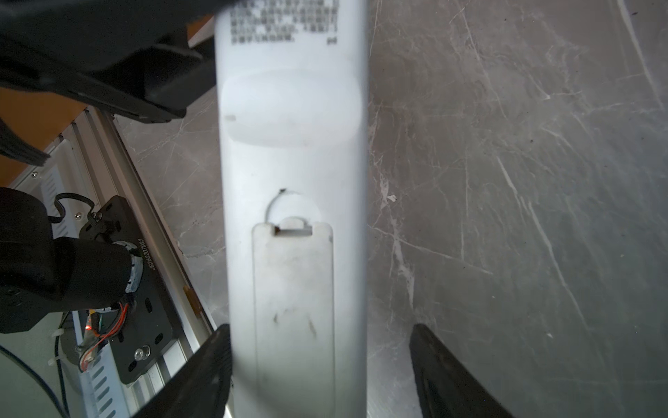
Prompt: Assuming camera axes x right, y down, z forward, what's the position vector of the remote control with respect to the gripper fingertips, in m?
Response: (-0.009, -0.067, -0.023)

